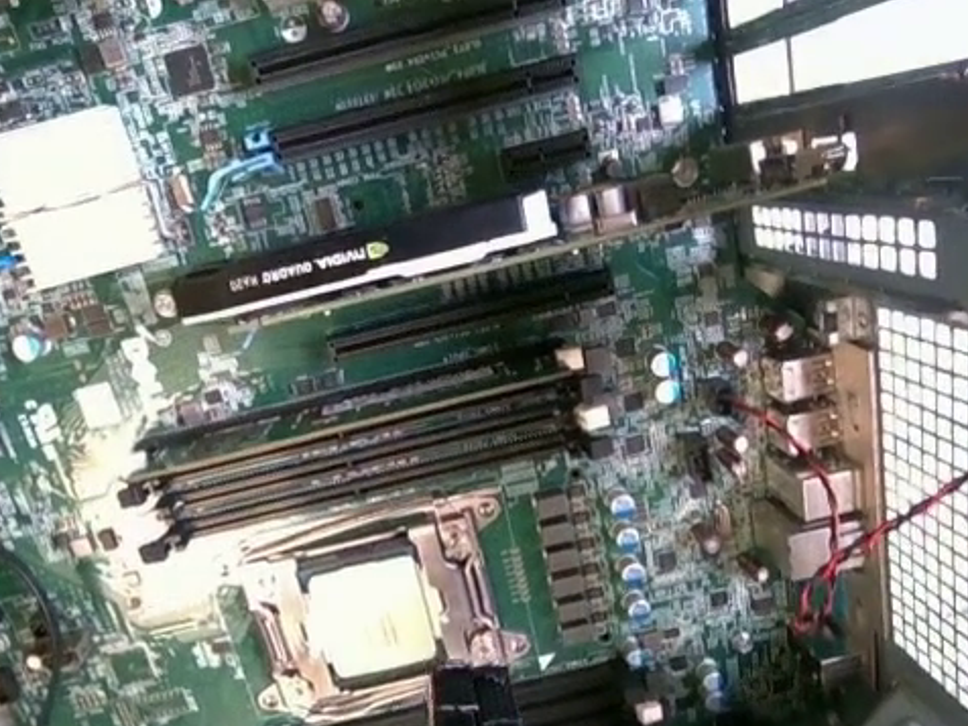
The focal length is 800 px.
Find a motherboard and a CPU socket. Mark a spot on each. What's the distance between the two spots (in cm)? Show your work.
Motherboard: at (371, 395), depth ≈ 25.0 cm
CPU socket: at (371, 598), depth ≈ 27.9 cm
Offset in the image plane ≈ 6.9 cm
Depth offset = 27.9 − 25.0 = 2.9 cm
Distance = √(offset in the image plane² + depth offset²) = √(6.9² + 2.9²) = 7.5 cm
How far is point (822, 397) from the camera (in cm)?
25.6
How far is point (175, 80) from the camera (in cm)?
23.0
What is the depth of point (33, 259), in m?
0.237
